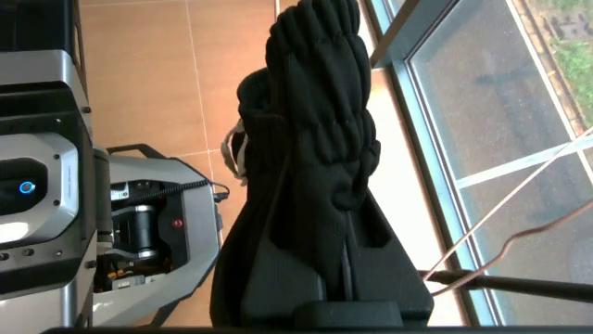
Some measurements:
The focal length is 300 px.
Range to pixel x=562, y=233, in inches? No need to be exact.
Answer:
35 in
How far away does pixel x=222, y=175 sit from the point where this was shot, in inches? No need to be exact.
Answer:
49 in
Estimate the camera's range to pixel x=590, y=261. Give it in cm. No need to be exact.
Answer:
83 cm
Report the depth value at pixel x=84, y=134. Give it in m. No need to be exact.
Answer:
0.43 m
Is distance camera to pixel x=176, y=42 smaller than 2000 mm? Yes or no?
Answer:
Yes
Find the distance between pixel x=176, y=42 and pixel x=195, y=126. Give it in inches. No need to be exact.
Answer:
17 in
